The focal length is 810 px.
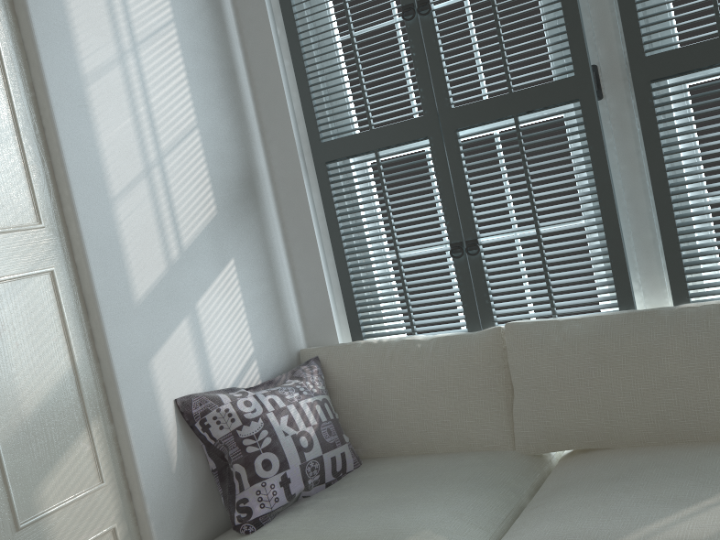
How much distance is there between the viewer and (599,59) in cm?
207

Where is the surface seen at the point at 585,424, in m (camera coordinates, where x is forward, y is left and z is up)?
(2.02, -0.57, -0.39)

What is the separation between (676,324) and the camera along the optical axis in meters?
1.95

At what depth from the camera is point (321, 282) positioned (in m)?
2.56

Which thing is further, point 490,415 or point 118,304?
point 490,415

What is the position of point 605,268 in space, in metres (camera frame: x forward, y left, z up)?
(2.10, -0.64, 0.00)

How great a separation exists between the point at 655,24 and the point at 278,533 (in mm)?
1523

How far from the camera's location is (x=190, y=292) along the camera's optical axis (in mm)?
2182

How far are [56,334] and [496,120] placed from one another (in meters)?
1.23

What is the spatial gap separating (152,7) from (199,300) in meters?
0.80

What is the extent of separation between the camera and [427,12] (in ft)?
7.24

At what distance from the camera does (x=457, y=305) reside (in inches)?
91.1

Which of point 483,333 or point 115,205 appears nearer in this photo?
point 115,205

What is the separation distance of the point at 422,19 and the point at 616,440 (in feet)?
4.03

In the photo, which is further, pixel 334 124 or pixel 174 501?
pixel 334 124

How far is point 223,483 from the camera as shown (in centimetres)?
209

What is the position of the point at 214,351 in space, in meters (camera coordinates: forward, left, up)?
(2.23, 0.39, -0.22)

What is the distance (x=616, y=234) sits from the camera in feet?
6.77

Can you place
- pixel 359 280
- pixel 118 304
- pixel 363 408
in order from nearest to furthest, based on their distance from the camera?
pixel 118 304, pixel 363 408, pixel 359 280

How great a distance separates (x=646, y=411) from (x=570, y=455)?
26 cm

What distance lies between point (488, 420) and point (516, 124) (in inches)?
31.3

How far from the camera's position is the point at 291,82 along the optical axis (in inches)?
99.5

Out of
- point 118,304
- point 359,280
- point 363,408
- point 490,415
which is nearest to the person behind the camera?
point 118,304
